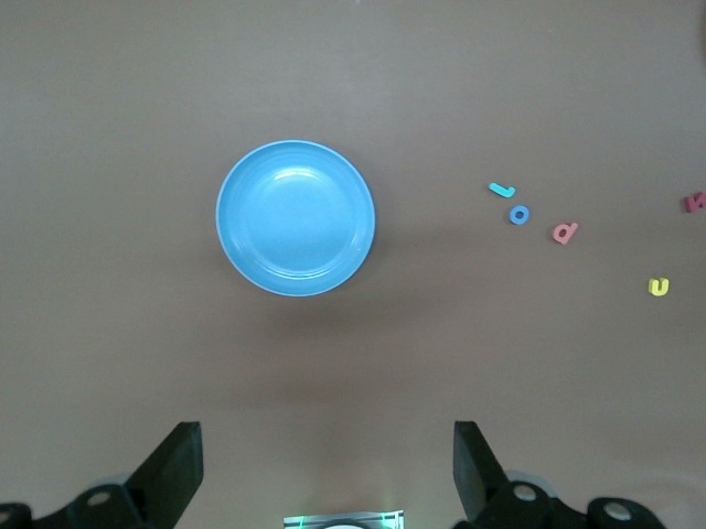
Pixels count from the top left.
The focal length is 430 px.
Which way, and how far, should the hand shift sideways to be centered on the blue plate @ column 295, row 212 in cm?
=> left by 6.9cm
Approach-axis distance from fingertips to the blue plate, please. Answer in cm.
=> 39.7cm
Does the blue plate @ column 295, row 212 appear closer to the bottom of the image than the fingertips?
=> no
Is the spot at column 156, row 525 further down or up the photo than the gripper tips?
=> down
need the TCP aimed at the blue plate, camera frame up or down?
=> up
